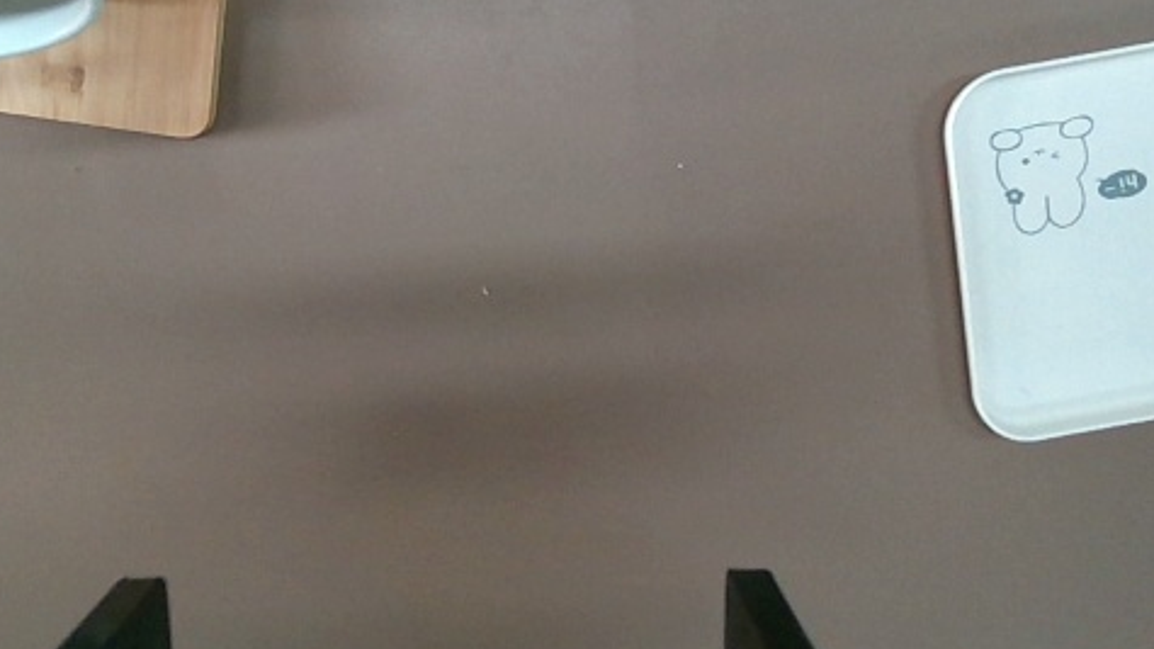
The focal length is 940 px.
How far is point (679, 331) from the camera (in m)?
0.547
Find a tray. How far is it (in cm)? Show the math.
Position in the image: (1118, 173)
Edges: (1110, 52), (1149, 420)
Size in the image = √((1149 − 1110)² + (420 − 52)²) = 370 px
Actual size ≈ 21.9 cm
Depth = focal length × actual size ÷ size in the image = 940 × 21.9 ÷ 370 = 55.6 cm
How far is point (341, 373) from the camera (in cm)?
54.7
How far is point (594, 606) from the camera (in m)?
0.570
